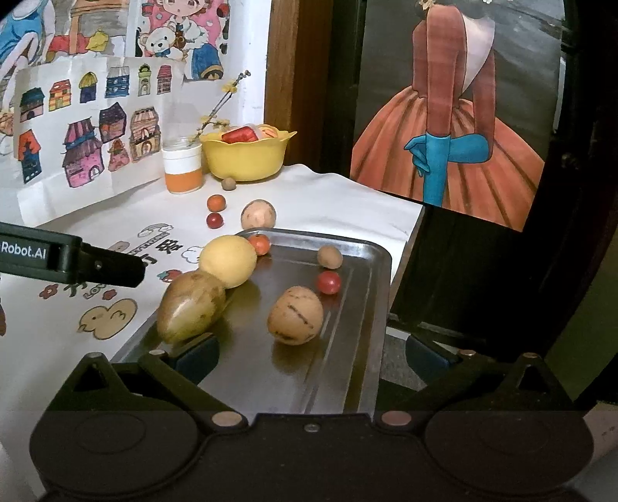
Ignoring how they appear in the image, which is bigger: the small red fruit seen at (328, 281) or the tan round fruit seen at (295, 315)? tan round fruit
With respect to the small red fruit seen at (328, 281), what is the relative position of the tan round fruit seen at (295, 315) along the camera's left/right, up/down and forward/back axes? Use cm. A rough figure will do. Use signs: + is right and down and forward. (-3, 2, -7)
